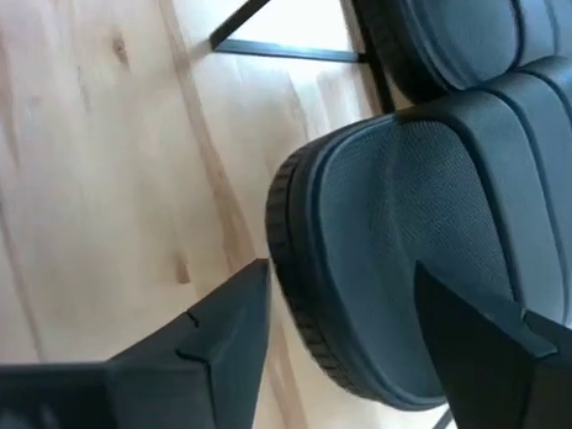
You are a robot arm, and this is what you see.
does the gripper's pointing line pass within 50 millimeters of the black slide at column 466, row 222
yes

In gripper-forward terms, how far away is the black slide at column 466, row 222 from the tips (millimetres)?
roughly 21 millimeters

